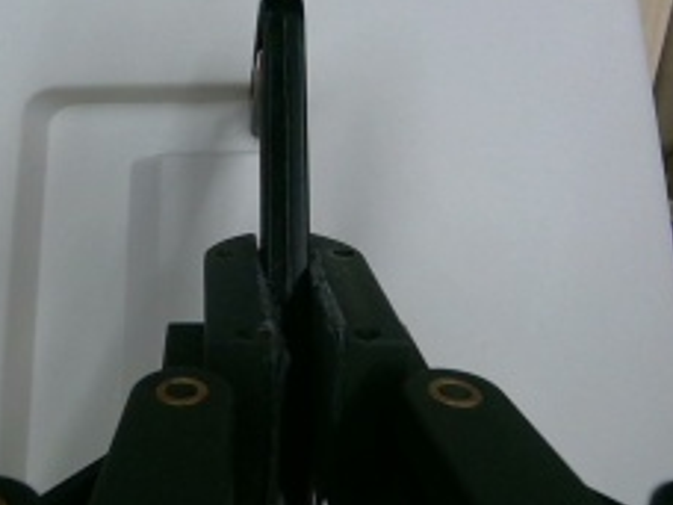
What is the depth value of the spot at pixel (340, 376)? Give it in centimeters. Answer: Approximately 8.2 centimeters.
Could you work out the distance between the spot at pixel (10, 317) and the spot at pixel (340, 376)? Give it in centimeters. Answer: About 13.5 centimeters apart.
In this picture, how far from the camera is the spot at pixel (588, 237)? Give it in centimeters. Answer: Maybe 20.4 centimeters.
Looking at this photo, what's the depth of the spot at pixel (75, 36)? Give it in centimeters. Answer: Depth: 19.4 centimeters.
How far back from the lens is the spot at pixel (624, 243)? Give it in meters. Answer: Approximately 0.205 meters.
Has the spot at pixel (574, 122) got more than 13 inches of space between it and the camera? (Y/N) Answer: N.
